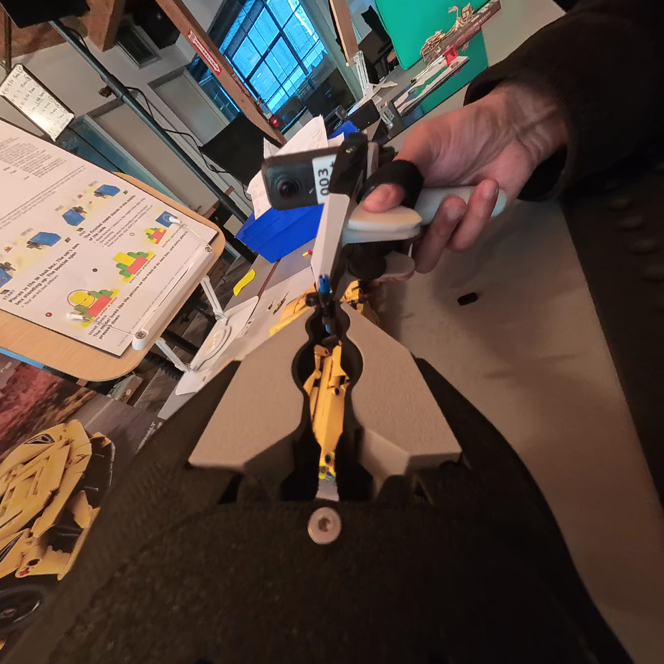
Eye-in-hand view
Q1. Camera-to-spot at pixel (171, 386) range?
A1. The camera is separated from the spot at pixel (171, 386) by 280.9 cm.

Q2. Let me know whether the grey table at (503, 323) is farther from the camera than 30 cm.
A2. no

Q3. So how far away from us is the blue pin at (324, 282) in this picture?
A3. The blue pin at (324, 282) appears at a camera distance of 14.3 cm.

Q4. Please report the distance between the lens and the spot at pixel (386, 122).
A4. From the viewpoint of this photo, the spot at pixel (386, 122) is 80.2 cm away.

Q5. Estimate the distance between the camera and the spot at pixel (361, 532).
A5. Relative to the camera, the spot at pixel (361, 532) sits at a depth of 4.9 cm.

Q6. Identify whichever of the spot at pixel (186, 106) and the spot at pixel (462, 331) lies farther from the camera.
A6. Out of the spot at pixel (186, 106) and the spot at pixel (462, 331), the one further from the camera is the spot at pixel (186, 106).

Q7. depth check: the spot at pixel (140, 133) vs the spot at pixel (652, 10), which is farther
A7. When the spot at pixel (140, 133) and the spot at pixel (652, 10) are compared by camera distance, the farther is the spot at pixel (140, 133).

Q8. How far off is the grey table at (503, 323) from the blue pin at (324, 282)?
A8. Between the blue pin at (324, 282) and the grey table at (503, 323), the distance is 14.4 cm.

